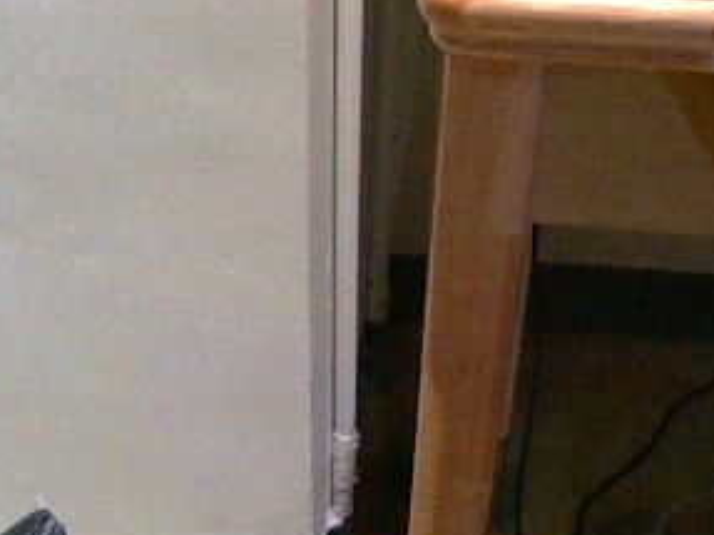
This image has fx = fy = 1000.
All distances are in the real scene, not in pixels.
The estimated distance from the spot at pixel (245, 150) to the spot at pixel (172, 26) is 0.098 m.
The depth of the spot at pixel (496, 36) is 0.349 m.
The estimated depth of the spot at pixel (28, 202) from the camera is 0.757 m.
